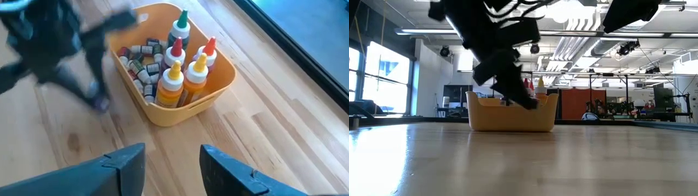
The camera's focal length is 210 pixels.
Lateral offset direction of the tray seen at (220,80) relative to the TCP: left or right?
A) left
B) right

B

Along the approach direction, how far is the tray seen at (220,80) past the fingertips?
A) 0.238 meters
B) 0.138 meters

A

